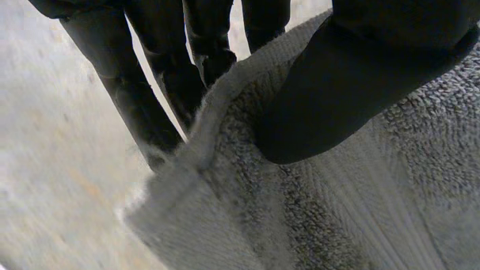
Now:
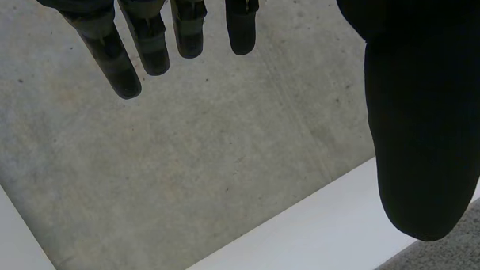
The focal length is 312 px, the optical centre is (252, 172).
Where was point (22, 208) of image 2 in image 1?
out of view
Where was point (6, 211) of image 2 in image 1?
out of view
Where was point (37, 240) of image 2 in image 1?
out of view
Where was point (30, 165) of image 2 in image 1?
out of view
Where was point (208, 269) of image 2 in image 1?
out of view
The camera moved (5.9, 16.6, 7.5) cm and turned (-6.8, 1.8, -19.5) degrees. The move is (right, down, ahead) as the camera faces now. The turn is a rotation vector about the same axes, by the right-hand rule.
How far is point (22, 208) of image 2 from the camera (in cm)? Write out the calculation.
In image 1: out of view, so can't triangulate
Estimated depth: about 58.2 cm
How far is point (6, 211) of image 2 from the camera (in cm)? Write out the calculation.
In image 1: out of view, so can't triangulate
Estimated depth: about 54.5 cm
